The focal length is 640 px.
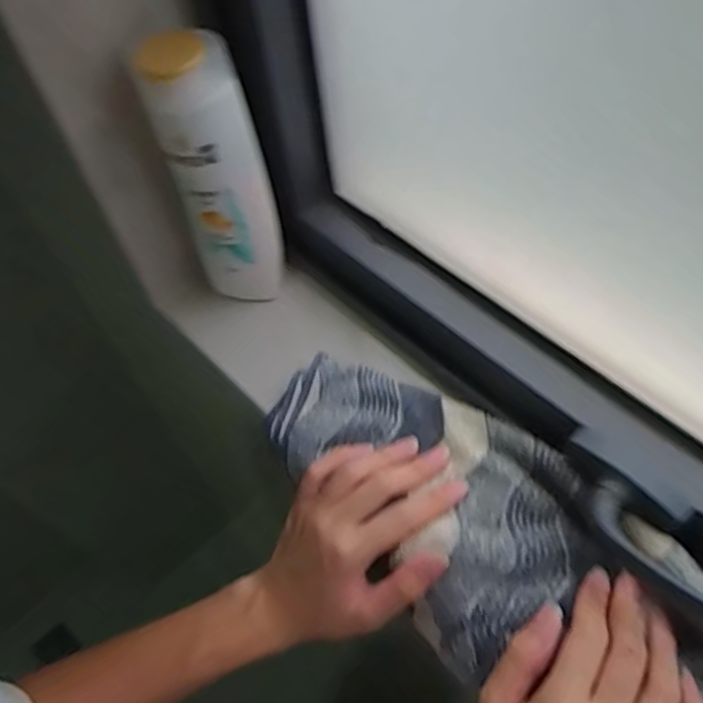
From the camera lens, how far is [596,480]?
0.38 m

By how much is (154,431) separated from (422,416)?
1.05 meters

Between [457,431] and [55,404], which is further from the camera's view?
[55,404]

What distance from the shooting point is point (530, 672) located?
34.9cm

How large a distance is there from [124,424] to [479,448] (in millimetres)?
1079

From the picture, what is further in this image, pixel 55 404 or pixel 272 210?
pixel 55 404

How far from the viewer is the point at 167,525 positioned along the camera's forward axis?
1430 mm

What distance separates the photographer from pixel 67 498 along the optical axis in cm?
132.9

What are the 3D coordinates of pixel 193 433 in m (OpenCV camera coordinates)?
(-0.348, 0.180, 1.416)

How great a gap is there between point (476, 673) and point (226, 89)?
37.8 centimetres

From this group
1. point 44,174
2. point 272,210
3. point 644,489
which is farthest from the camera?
point 44,174

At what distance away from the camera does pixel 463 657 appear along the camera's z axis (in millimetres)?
379

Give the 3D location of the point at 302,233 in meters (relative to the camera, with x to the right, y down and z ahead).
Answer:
(-0.039, -0.094, 0.510)

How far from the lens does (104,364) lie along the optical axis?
1.28 meters

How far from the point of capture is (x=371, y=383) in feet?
1.51

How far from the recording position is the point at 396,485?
417 millimetres

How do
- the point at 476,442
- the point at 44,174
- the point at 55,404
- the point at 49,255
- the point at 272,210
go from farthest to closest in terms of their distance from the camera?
1. the point at 55,404
2. the point at 49,255
3. the point at 44,174
4. the point at 272,210
5. the point at 476,442

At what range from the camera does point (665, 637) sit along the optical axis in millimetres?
350

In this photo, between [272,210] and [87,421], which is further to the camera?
[87,421]

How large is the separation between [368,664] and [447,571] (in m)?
1.10

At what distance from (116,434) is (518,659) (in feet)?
3.78

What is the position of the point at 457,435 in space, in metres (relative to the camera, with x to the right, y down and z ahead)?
(0.073, 0.057, 0.440)

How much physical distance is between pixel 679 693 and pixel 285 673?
1.18m
